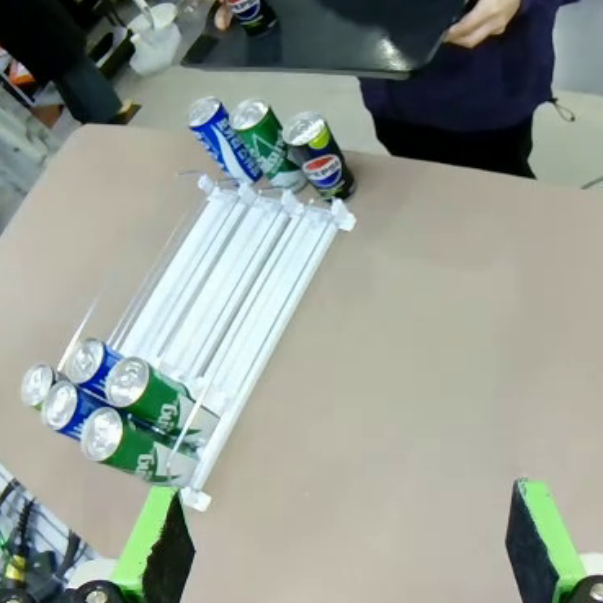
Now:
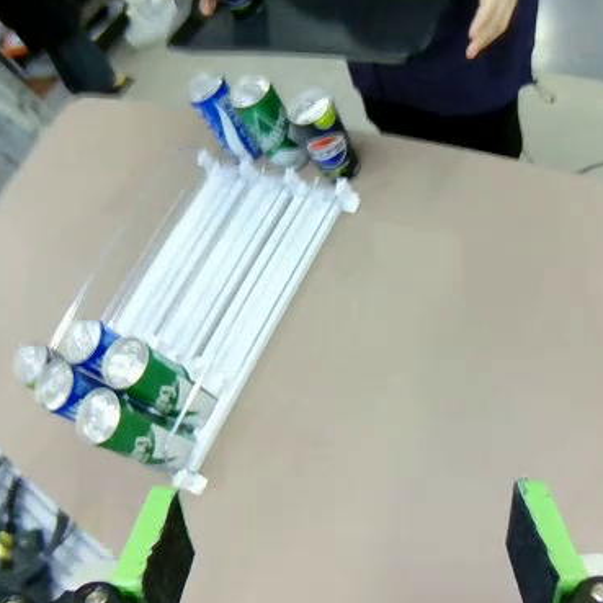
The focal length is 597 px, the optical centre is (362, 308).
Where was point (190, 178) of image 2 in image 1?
[191, 202]
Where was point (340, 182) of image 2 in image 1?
[336, 201]
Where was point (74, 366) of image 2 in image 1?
[78, 387]
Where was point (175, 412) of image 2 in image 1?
[177, 430]
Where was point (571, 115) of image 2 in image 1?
[572, 129]
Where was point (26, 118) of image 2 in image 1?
[34, 147]
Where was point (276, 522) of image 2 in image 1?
[279, 537]
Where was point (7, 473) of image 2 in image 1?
[19, 497]
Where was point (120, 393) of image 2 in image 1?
[122, 411]
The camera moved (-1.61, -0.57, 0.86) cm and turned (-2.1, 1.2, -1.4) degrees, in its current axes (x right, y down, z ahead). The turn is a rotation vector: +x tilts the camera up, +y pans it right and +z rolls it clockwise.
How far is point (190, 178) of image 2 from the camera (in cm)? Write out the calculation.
Match in image 1: (191, 202)
Lens distortion: too large to triangulate
Depth by eye ≈ 80.2 cm
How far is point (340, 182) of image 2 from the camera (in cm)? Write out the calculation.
Match in image 1: (336, 201)
Lens distortion: small
Without the rotation = (336, 201) rotated by (2.1, -1.2, 1.4) degrees = (326, 177)
Shift in x = 326 - 340 = -14 px
Pixels from centre = 326 - 362 = -36 px
Depth = (focal length · move right - pixels from centre · move ahead) / shift = (597 · (-1.61) - (-36) · 0.86) / (-14) = (-961.17 - (-30.96)) / (-14) = -930.21 / (-14) = 66.4 cm
